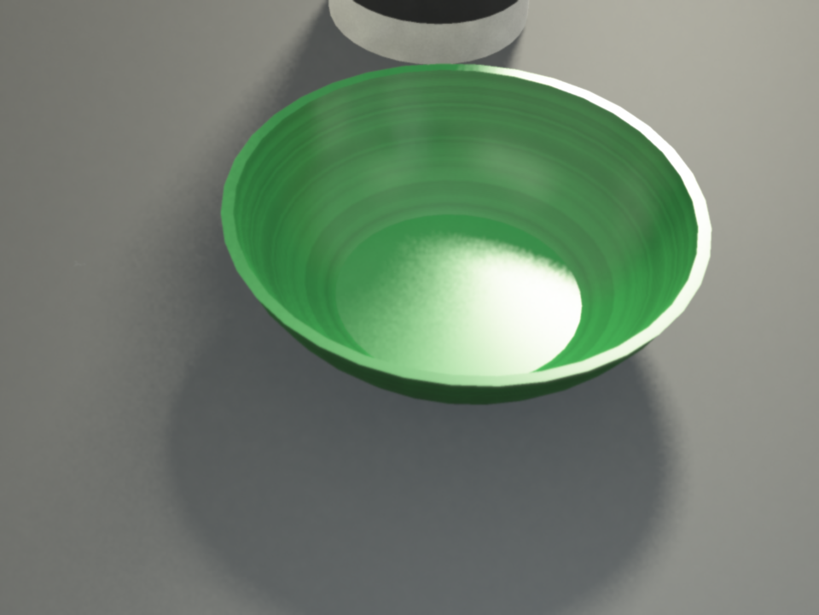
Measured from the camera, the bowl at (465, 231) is 0.425 m away.
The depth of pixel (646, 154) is 0.409 m.
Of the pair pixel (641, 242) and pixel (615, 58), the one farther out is pixel (615, 58).
